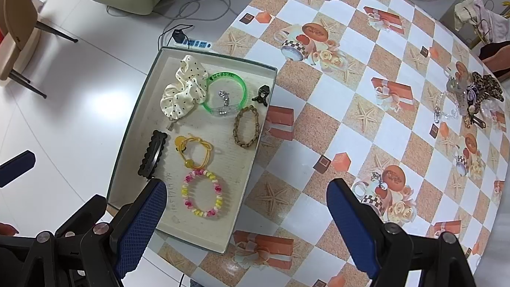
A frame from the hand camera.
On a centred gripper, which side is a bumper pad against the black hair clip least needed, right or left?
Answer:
Right
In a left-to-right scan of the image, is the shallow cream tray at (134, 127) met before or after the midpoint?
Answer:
Before
